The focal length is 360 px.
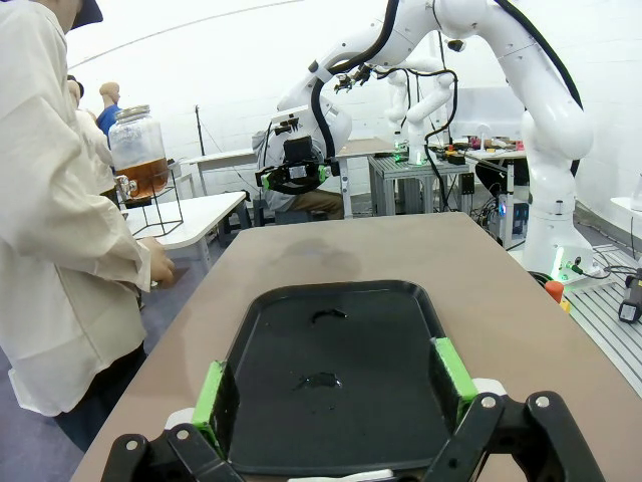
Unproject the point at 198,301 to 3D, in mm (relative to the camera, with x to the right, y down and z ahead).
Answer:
(-225, 72, 593)

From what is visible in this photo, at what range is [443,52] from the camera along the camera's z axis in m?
3.333

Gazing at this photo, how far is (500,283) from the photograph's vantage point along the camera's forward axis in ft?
1.825

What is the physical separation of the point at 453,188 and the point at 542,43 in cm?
215.0

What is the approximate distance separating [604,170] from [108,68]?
17.853ft

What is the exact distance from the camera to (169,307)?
241.5cm

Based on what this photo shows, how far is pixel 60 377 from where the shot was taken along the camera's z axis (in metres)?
0.409

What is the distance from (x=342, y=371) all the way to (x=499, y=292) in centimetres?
29.3

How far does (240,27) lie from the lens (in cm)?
334.9

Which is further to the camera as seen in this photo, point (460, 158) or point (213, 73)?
point (213, 73)

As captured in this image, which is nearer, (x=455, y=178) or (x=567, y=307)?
(x=567, y=307)

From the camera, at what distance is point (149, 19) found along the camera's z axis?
3.176 m

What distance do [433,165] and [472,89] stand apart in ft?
2.038

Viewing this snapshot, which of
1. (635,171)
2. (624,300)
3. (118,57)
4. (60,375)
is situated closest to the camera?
(60,375)

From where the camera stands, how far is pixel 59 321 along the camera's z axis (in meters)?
0.409

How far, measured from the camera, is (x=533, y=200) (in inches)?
29.25

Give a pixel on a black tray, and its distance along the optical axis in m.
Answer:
(401, 302), 0.532 m

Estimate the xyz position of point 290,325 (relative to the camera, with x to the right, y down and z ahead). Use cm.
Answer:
(-5.4, 9.3, 50.5)

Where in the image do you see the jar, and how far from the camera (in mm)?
[138, 151], 872 mm
